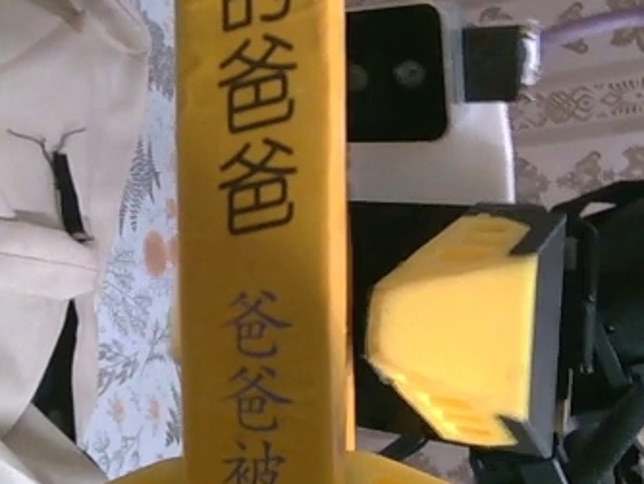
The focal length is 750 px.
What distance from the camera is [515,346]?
15.2 centimetres

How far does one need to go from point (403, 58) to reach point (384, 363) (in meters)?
0.109

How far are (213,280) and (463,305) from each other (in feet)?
0.310

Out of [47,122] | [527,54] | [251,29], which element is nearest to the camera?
[251,29]

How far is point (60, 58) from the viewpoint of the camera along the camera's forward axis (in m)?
0.437

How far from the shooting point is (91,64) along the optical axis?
46.1cm

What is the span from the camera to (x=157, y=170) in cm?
65.9

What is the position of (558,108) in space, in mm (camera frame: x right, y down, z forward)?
(220, -126, 724)

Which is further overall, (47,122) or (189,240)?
(47,122)

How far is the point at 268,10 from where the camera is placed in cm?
6.0

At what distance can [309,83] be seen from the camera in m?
0.061

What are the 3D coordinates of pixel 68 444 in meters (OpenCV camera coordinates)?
(-0.146, 0.117, 0.424)

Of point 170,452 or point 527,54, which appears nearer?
point 527,54

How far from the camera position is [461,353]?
0.489ft

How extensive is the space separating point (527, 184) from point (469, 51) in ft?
1.767

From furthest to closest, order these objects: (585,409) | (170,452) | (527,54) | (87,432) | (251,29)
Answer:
1. (170,452)
2. (87,432)
3. (585,409)
4. (527,54)
5. (251,29)

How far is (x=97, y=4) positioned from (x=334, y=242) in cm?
43.5

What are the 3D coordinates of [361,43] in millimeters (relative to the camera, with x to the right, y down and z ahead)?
(12, -60, 226)

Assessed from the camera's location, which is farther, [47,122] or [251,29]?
[47,122]

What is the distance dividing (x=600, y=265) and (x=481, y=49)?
98mm

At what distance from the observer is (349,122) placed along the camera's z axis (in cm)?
24.1

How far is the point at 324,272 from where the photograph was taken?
0.204ft

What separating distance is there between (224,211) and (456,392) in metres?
0.098
